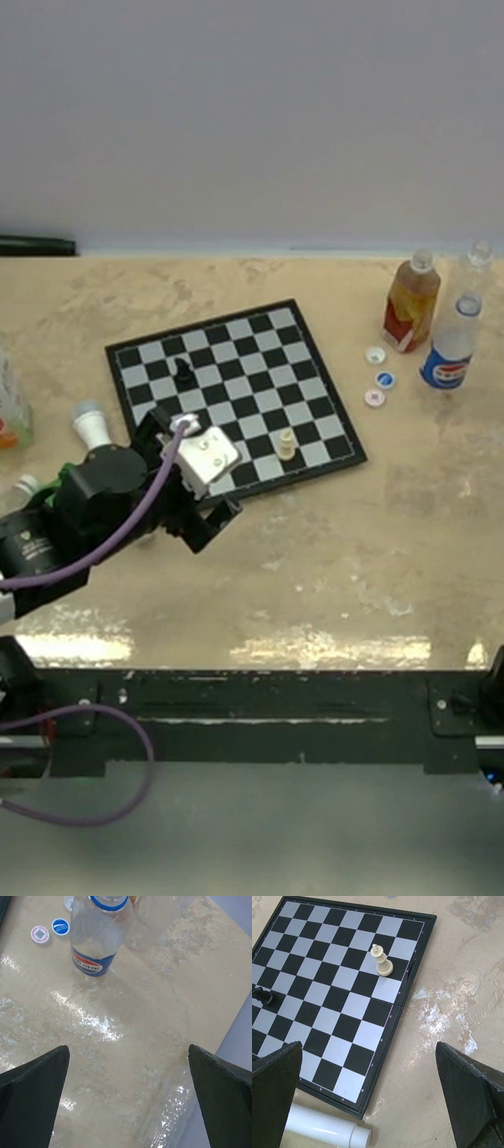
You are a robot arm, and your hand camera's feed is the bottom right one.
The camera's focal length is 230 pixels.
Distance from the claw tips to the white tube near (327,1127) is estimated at 19 centimetres.
